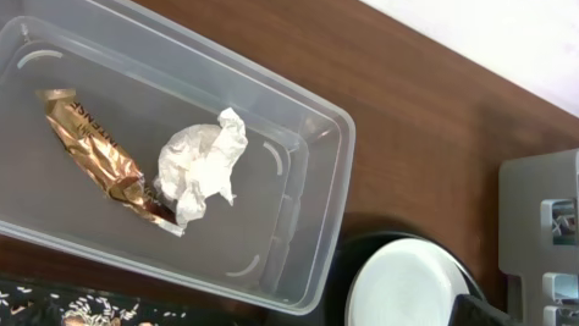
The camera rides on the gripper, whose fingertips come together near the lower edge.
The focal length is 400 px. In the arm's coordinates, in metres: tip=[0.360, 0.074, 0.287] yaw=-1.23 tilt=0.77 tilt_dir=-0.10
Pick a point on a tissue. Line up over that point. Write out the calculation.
Tissue: at (203, 150)
Where the gripper would land: (134, 279)
Offset right in the picture ≈ 0.047 m
Offset up in the picture ≈ 0.116 m
Picture right, in the arm's axes = (cos(yaw), sin(yaw)) = (cos(-1.23), sin(-1.23)) = (0.334, -0.942)
Picture up, in the arm's axes = (-sin(yaw), cos(yaw)) = (0.942, 0.334)
Move = offset right × picture right + offset up × picture up = 0.047 × (0.334, -0.942) + 0.116 × (0.942, 0.334) = (0.125, -0.006) m
Target = tip + move = (0.360, 0.074) + (0.125, -0.006) = (0.485, 0.068) m
Length of the move = √(0.125² + (-0.006)²) = 0.125 m
Already lined up (within 0.02 m)? 0.125 ≥ 0.02, so no
